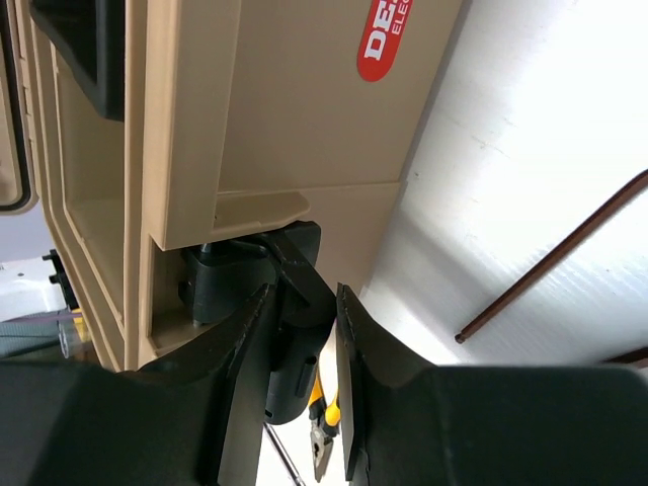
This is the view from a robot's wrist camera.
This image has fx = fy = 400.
- In gripper-forward terms, how far away is the pliers from the tips? Reply in plain English.
- Approximately 25 mm.
- how far left or right do the fingers have to go to be in line with the pliers
Reply in plain English.
- Best guess: 7 mm to the right.
